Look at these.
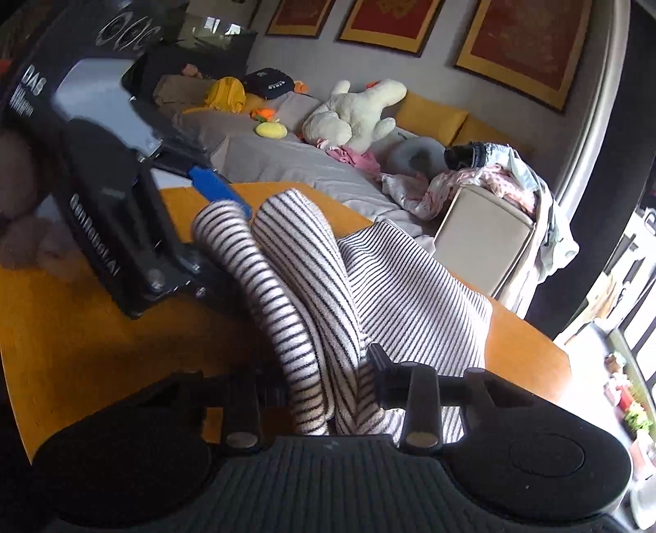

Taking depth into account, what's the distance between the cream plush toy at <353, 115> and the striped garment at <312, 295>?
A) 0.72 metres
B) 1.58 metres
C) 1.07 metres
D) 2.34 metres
B) 1.58 metres
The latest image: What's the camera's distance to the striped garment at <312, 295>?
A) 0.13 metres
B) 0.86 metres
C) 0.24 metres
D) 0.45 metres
A) 0.13 metres
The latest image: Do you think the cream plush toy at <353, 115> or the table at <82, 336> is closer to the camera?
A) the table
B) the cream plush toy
A) the table
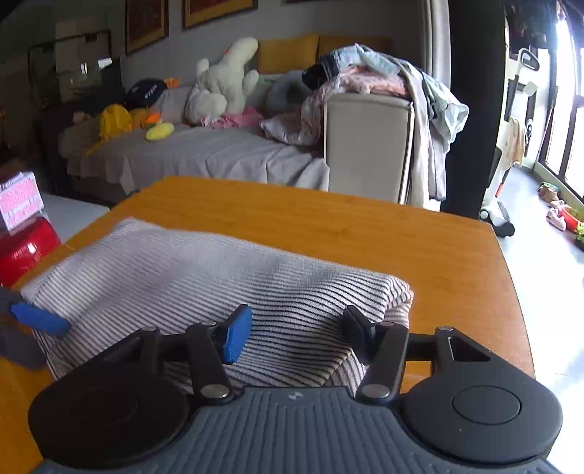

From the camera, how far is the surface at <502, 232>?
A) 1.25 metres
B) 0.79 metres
A) 1.25 metres
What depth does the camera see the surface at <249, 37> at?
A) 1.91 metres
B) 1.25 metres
B) 1.25 metres
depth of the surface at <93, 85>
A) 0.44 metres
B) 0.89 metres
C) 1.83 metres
C) 1.83 metres
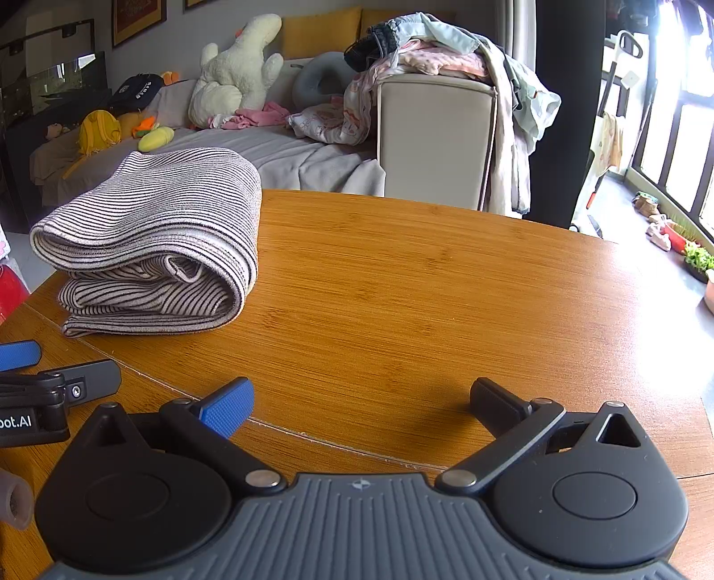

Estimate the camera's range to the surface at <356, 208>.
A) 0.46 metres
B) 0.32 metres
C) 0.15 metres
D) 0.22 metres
B) 0.32 metres
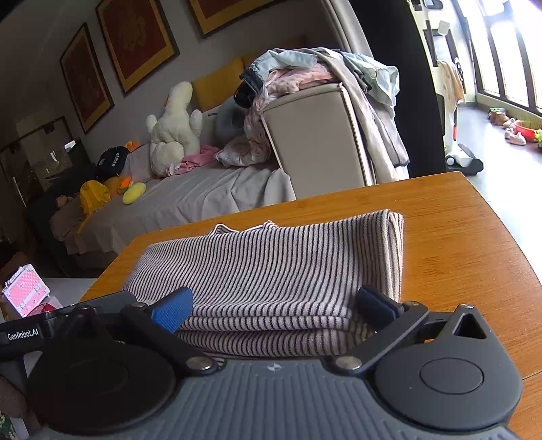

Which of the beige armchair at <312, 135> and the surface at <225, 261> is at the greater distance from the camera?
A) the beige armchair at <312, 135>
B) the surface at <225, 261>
A) the beige armchair at <312, 135>
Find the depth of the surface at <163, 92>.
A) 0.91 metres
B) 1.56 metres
B) 1.56 metres
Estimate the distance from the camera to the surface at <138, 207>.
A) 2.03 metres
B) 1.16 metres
B) 1.16 metres
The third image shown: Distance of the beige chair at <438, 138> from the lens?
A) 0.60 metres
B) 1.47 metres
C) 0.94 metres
A) 0.60 metres
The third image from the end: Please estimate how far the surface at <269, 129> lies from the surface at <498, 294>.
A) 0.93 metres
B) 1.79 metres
A) 0.93 metres
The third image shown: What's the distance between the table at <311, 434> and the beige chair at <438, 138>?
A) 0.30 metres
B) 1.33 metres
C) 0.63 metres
C) 0.63 metres
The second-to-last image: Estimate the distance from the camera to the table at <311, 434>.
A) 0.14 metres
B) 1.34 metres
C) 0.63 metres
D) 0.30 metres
A) 0.14 metres
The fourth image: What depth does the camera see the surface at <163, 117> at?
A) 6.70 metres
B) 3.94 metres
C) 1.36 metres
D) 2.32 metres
C) 1.36 metres
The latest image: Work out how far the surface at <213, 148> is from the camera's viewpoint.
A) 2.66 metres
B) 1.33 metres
B) 1.33 metres
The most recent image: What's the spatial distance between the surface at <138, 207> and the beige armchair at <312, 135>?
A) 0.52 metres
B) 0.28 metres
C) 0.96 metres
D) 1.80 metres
C) 0.96 metres
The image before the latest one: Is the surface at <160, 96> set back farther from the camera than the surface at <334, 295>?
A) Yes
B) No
A) Yes
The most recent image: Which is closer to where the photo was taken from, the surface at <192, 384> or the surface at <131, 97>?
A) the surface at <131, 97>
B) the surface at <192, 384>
B) the surface at <192, 384>
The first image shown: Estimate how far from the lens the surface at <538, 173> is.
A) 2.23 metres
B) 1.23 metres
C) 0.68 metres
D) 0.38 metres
B) 1.23 metres
